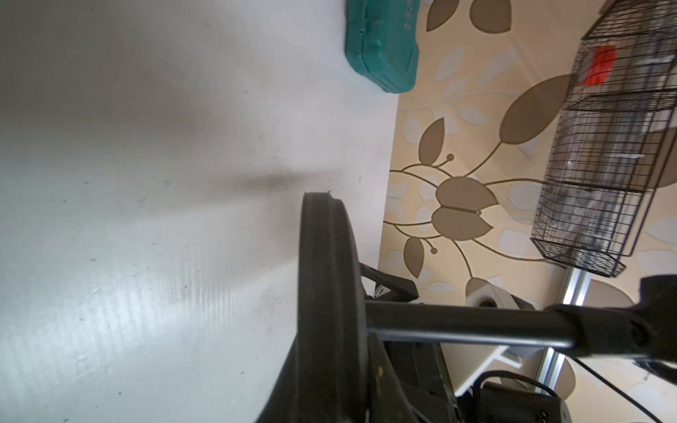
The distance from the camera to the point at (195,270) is 18.5 cm.
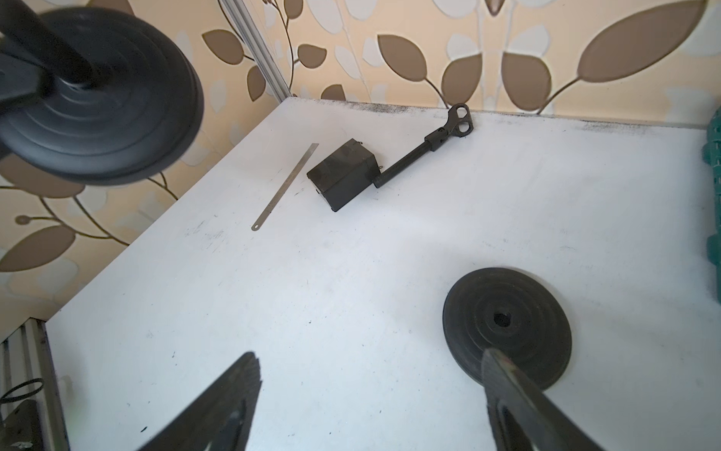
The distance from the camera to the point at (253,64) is 69.8 cm.
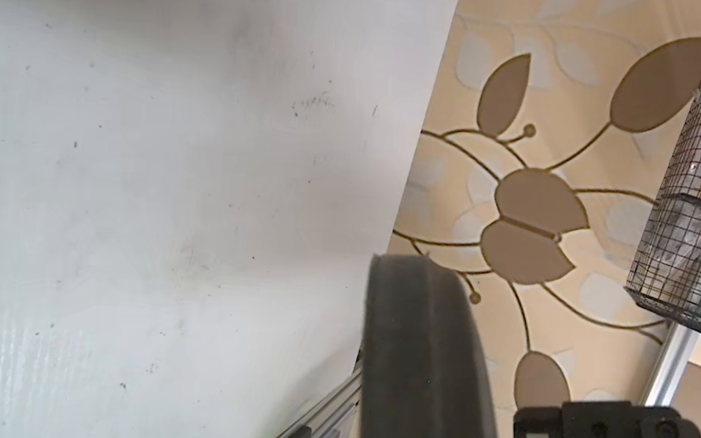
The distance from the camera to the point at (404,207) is 77.2 cm.
